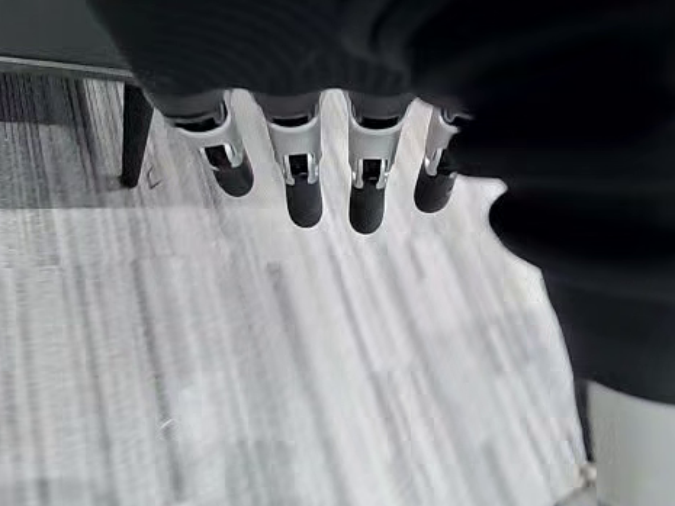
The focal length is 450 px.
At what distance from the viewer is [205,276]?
0.685 metres

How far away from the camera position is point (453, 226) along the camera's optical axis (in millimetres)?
990

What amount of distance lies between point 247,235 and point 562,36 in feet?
2.375

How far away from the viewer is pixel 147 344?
600 millimetres

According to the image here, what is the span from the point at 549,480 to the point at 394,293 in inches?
17.36

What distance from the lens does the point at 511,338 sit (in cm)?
91.2

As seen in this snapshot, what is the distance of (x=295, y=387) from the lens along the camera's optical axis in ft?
2.169

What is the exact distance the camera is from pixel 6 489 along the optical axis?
468mm

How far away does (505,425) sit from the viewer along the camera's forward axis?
806mm

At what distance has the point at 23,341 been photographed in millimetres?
540

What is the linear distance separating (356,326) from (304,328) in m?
0.098

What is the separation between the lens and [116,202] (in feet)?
2.232

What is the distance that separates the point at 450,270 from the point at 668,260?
892 millimetres

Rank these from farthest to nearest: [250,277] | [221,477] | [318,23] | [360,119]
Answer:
[250,277]
[221,477]
[360,119]
[318,23]

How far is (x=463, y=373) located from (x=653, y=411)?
0.796 m

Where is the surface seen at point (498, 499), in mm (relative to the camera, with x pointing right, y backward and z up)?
(268, -726, -412)

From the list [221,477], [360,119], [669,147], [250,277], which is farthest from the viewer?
[250,277]

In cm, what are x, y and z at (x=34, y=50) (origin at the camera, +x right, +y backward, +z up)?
(-26.5, -41.8, 17.7)

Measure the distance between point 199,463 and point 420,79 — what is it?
0.595 m

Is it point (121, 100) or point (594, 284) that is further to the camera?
point (121, 100)

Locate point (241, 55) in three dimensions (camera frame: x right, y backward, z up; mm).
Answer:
(-16, -81, 34)

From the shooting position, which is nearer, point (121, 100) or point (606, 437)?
point (606, 437)

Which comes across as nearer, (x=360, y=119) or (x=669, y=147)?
(x=669, y=147)
